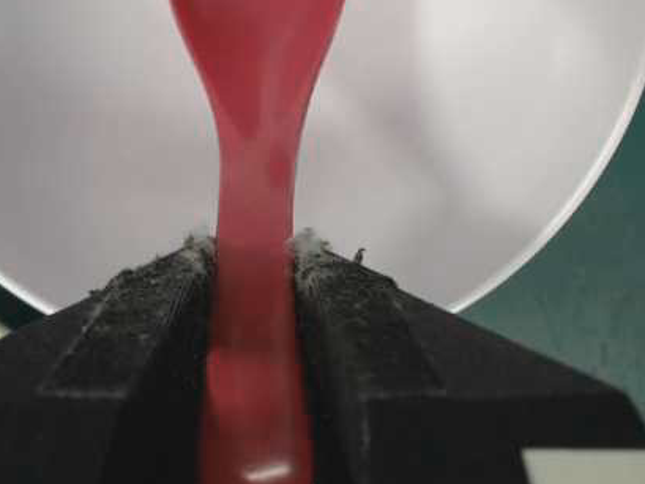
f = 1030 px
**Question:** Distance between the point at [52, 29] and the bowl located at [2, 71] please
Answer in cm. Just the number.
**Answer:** 1.8

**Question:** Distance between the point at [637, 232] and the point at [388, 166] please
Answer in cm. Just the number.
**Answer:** 7.6

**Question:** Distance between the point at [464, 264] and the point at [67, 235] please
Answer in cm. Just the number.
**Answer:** 8.4

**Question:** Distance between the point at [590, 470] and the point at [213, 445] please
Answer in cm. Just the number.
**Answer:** 7.7

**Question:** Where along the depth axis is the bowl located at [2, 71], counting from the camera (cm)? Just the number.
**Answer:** 22.1

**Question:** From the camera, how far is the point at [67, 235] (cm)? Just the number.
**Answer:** 21.6

